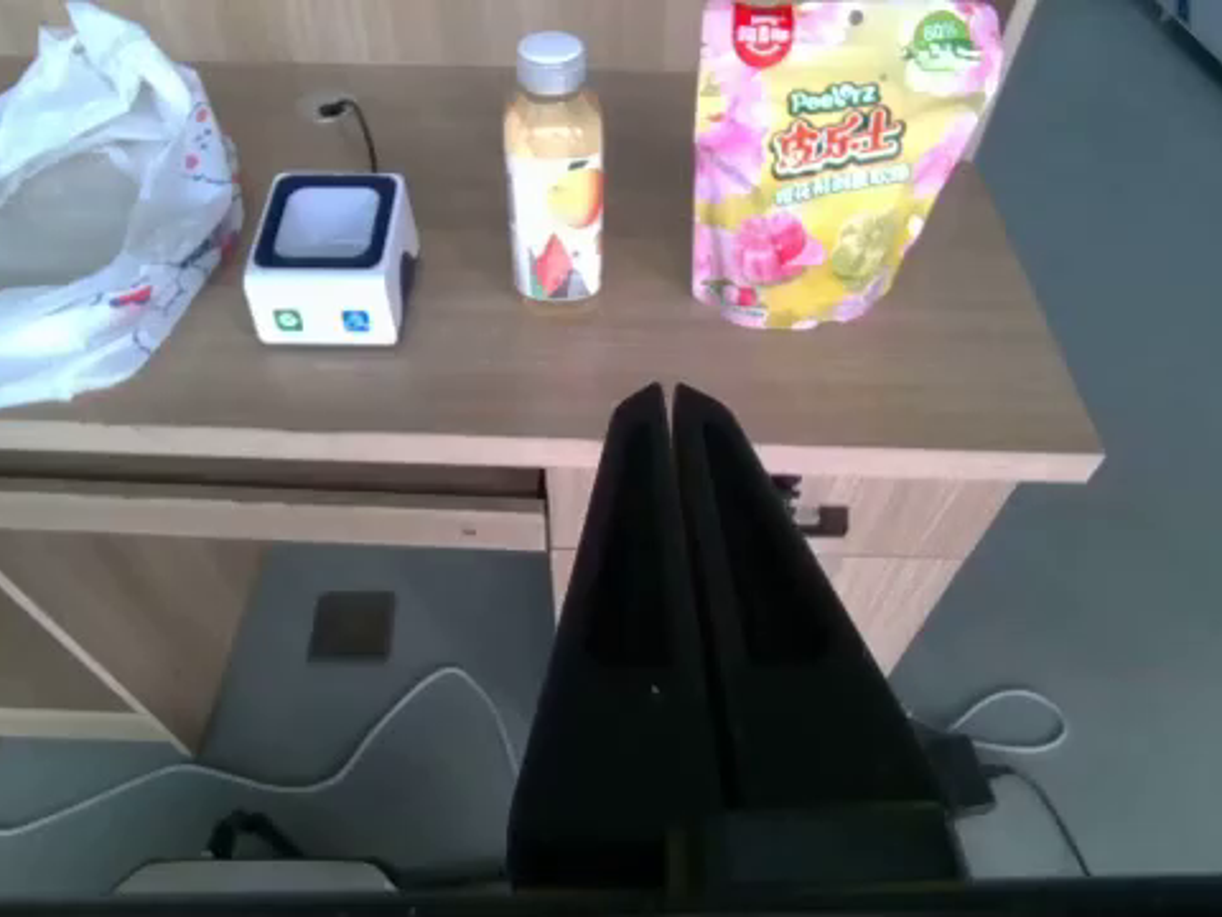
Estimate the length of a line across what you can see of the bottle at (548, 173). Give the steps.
Physical size ≈ 5.7 cm
Edges: (510, 173), (602, 173)
Size in the image = 602 − 510 = 92 px
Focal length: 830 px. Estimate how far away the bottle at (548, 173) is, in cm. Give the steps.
Depth = focal length × physical size ÷ size in the image = 830 × 5.7 ÷ 92 = 51.4 cm
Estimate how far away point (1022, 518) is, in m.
1.518
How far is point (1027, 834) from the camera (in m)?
1.189
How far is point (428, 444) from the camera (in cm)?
53.3
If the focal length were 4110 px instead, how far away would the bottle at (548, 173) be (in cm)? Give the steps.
Depth = focal length × physical size ÷ size in the image = 4110 × 5.7 ÷ 92 = 254.6 cm
